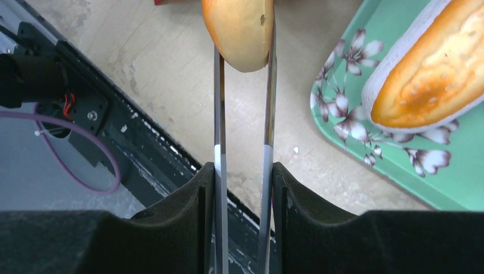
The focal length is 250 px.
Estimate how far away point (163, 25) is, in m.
0.29
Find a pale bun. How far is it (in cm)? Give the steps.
Position in the image: (239, 20)
Edge pixels: (210, 36), (271, 36)
Apparent size = 271 - 210 = 61 px
Physical size ≈ 3.1 cm
Depth = focal length × physical size / apparent size = 250 × 3.1 / 61 = 12.7 cm
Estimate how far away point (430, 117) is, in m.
0.17
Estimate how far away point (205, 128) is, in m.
0.30
